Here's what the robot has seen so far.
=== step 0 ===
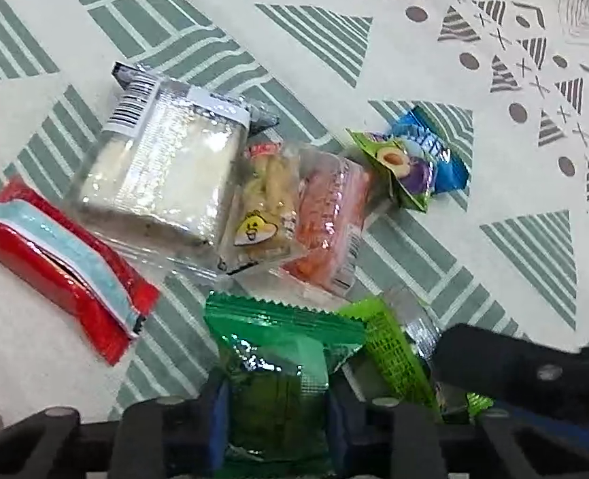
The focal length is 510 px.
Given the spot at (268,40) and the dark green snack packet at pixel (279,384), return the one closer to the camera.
The dark green snack packet at pixel (279,384)
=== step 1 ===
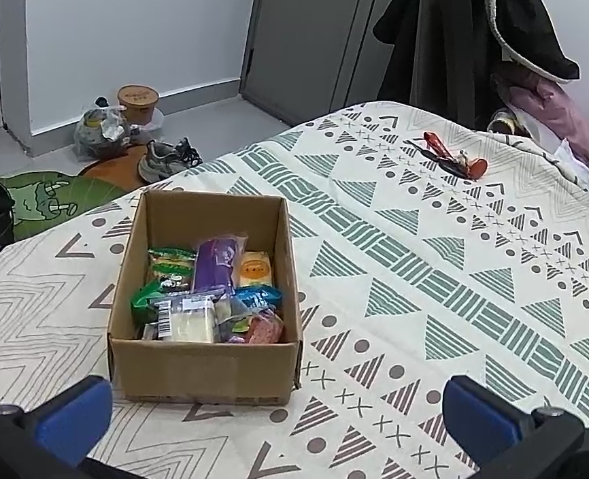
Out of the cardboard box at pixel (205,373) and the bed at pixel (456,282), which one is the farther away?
The bed
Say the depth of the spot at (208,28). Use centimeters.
~171.5 cm
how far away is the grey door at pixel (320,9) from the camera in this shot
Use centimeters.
~164.8 cm
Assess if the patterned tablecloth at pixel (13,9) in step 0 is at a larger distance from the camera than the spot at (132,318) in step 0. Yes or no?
Yes
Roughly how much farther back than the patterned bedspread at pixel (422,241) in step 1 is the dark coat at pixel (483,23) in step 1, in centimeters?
~31.1 cm
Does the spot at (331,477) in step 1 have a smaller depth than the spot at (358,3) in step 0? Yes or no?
No
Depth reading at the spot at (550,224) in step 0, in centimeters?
~25.3 cm
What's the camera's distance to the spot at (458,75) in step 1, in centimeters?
~98.2 cm
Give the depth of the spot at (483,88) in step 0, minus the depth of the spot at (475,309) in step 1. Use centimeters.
-29.7 cm
